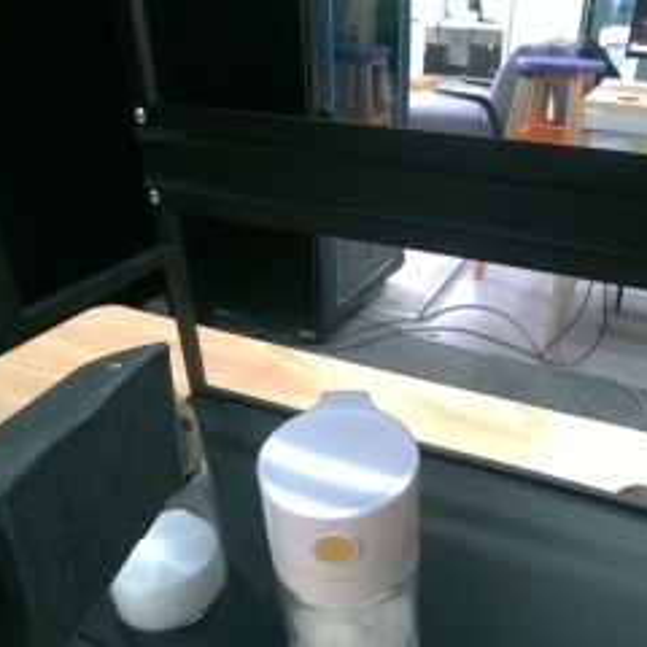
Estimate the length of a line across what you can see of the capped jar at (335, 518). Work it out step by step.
Physical span ≈ 5.5 cm
Endpoints: (265, 518), (419, 518)
Span in pixels = 419 - 265 = 154 px
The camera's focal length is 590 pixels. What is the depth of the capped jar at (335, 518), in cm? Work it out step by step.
Distance = focal length * physical span / span in pixels = 590 * 5.5 / 154 = 21.1 cm
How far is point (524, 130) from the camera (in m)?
2.14
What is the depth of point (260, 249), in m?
1.51
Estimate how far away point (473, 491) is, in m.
0.37
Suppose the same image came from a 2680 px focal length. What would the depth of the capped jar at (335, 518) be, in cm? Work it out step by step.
Distance = focal length * physical span / span in pixels = 2680 * 5.5 / 154 = 95.7 cm
